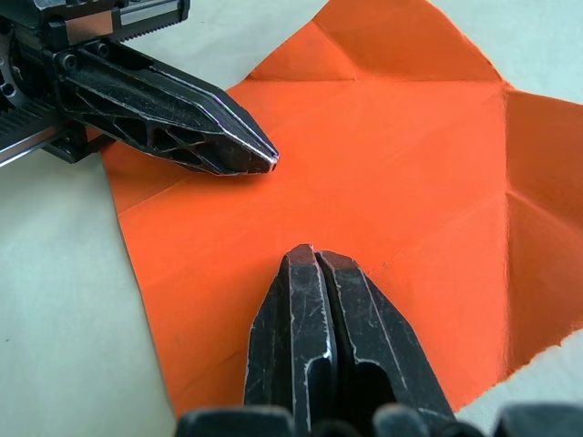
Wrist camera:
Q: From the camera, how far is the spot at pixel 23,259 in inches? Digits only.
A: 5
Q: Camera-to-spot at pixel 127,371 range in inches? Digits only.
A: 4
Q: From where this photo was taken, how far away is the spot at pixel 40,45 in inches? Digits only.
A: 4
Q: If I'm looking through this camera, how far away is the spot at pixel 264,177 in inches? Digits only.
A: 5
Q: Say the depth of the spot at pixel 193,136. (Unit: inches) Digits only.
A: 5
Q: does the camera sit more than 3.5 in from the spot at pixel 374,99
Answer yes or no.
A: yes
